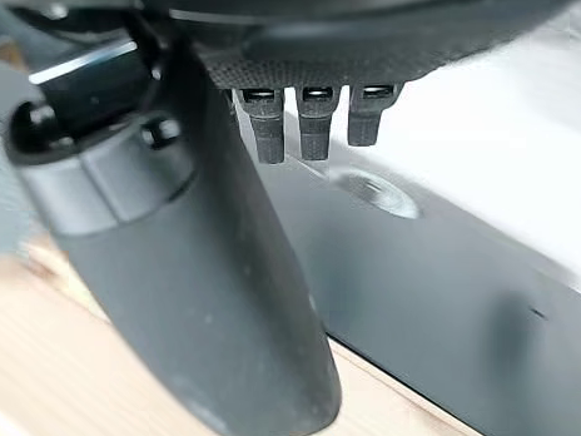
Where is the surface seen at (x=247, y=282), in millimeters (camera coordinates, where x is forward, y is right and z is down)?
(71, -8, 12)

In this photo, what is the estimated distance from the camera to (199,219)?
0.061 meters

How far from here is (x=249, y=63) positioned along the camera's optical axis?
0.069 m

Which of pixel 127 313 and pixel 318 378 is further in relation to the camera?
pixel 318 378

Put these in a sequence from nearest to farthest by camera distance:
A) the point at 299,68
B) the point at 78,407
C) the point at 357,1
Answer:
the point at 357,1 < the point at 299,68 < the point at 78,407

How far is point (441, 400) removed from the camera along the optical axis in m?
0.307

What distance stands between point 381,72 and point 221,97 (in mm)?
34

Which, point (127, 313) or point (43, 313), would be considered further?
point (43, 313)

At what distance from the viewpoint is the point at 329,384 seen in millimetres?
104

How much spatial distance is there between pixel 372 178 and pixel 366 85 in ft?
1.856

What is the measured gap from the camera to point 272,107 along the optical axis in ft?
0.428

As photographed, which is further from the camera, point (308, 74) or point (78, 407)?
point (78, 407)

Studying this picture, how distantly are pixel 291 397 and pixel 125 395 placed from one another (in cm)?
18.5

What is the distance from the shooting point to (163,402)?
9.24 inches

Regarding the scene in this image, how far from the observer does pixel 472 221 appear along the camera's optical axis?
62.5cm

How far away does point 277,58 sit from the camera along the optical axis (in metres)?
0.066

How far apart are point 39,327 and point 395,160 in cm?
53.7

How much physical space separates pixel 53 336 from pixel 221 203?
24.8 centimetres

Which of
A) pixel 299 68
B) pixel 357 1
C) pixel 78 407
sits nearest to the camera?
pixel 357 1

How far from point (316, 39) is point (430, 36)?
1.8 centimetres

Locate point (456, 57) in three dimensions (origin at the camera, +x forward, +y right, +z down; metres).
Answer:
(0.068, 0.029, -0.029)

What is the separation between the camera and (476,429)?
297 mm

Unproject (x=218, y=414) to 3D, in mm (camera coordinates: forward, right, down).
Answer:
(85, -16, 44)
